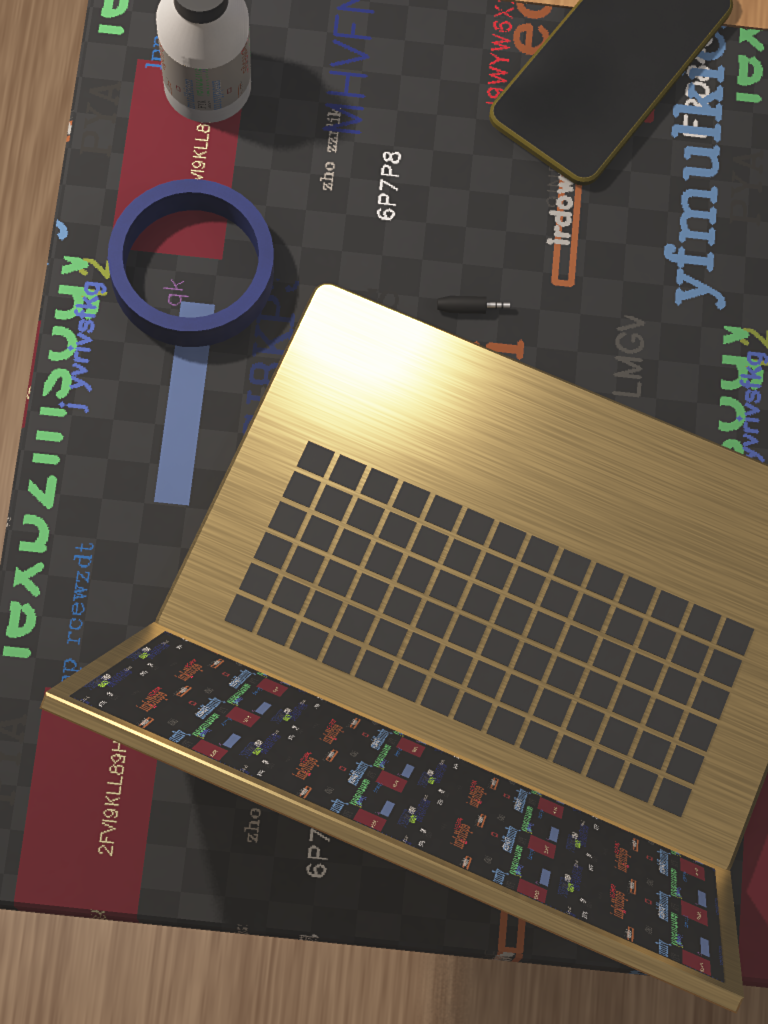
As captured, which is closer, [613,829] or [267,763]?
[267,763]

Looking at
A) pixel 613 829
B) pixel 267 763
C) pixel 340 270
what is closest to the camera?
pixel 267 763

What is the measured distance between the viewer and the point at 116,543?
3.846ft

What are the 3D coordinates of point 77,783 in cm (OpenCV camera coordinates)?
(-16.2, 14.3, 113.3)

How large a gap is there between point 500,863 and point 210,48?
48.3cm

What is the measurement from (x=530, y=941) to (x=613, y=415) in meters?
0.291

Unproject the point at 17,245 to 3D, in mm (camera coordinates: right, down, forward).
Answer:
(-362, -263, 2122)

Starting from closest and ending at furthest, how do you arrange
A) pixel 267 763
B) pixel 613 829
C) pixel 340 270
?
pixel 267 763, pixel 613 829, pixel 340 270

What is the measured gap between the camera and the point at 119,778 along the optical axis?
113.5 cm

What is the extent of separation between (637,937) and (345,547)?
30.7cm

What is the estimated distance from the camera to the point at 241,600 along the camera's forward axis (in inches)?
45.36

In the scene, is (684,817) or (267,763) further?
(684,817)

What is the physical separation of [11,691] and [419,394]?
0.902ft

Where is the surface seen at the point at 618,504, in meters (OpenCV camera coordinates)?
(0.129, -0.004, 1.178)

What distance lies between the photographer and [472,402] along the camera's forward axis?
1192 mm

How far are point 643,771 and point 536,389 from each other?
220mm

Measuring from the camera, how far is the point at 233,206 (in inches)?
47.59

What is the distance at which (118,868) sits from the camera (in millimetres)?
1121

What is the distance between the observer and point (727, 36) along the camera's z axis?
4.196 ft

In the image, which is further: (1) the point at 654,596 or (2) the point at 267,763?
(1) the point at 654,596

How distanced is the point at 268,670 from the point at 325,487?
0.349ft

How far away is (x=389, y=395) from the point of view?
119.1 cm

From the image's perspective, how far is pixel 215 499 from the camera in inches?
46.06
